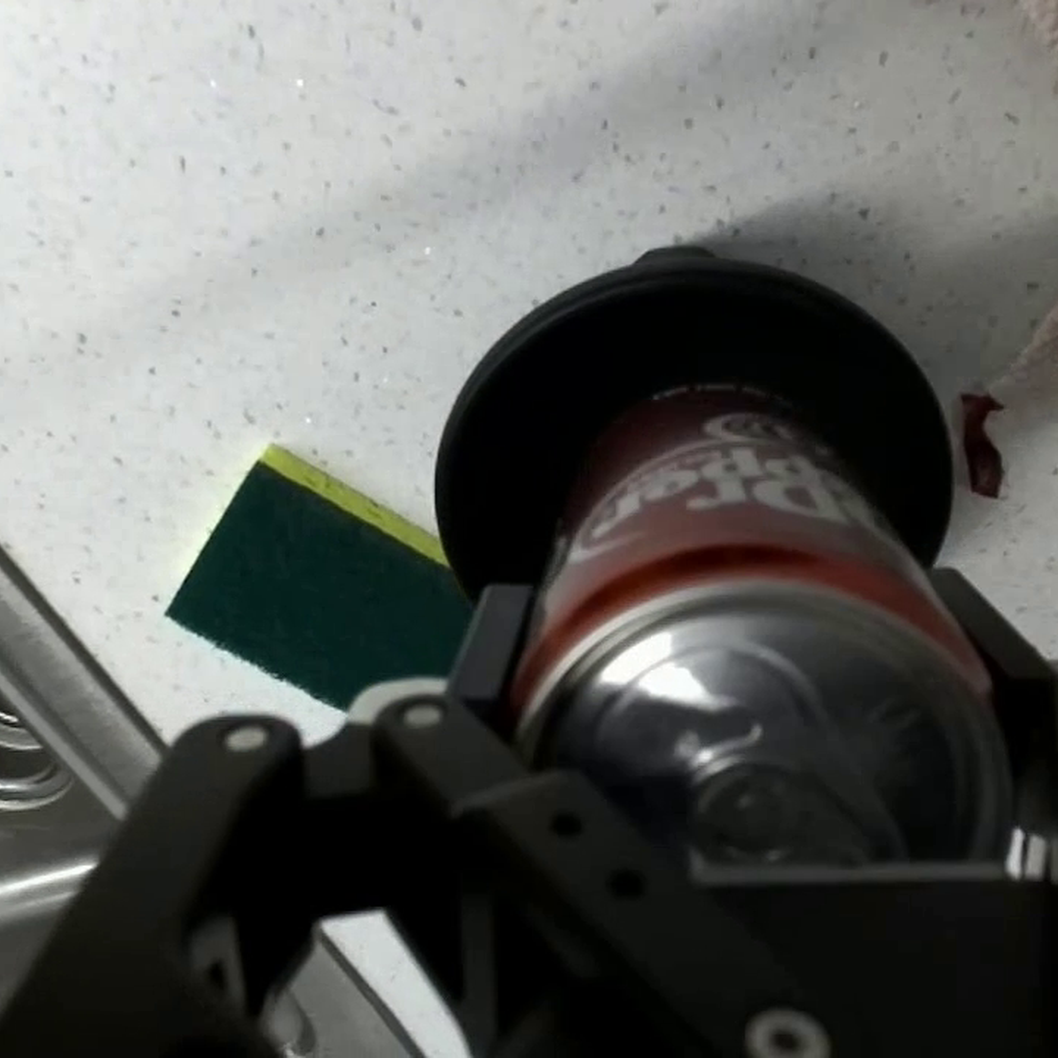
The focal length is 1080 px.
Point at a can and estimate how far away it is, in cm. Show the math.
Pixel: (754, 673)
Opposite edges: (533, 621), (958, 628)
Size in pixels = √((958 - 533)² + (628 - 621)²) = 425 px
Physical size ≈ 5.1 cm
Distance = focal length × physical size / size in pixels = 1080 × 5.1 / 425 = 13.0 cm
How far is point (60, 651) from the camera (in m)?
0.37
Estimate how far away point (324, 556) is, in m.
0.33
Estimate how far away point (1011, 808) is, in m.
0.13
